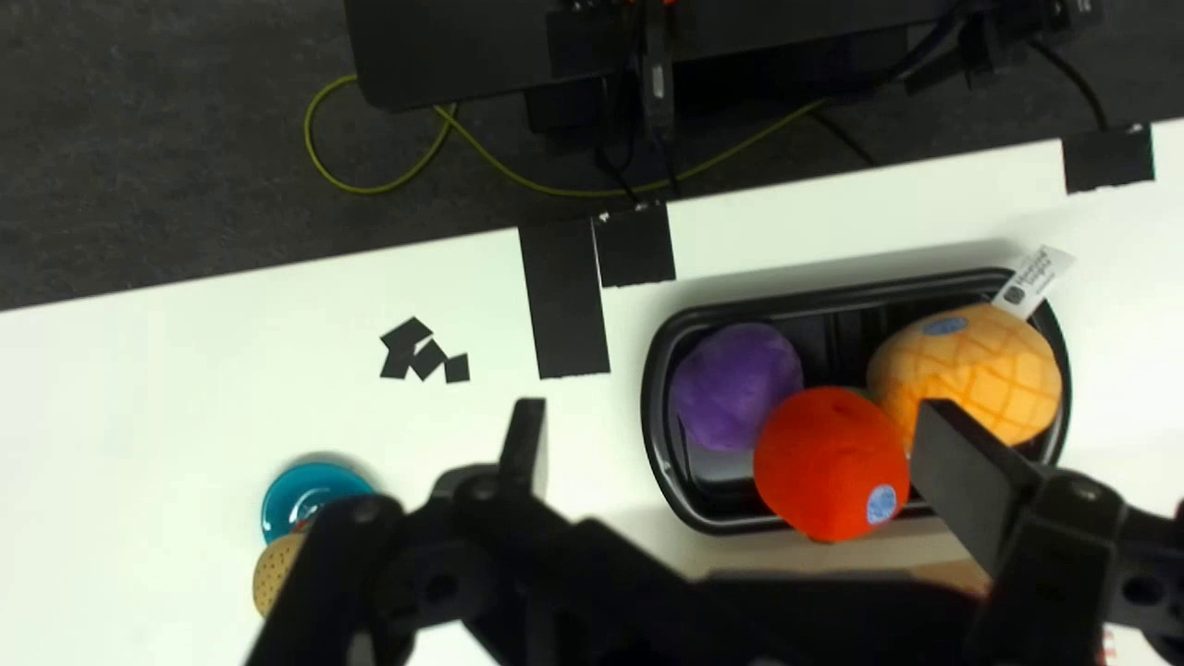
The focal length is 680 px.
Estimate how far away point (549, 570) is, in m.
0.09
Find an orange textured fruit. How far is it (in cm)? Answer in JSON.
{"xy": [970, 370], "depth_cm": 35.4}
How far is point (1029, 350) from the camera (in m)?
0.35
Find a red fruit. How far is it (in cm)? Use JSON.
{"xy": [828, 462], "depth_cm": 34.0}
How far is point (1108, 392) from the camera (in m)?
0.43
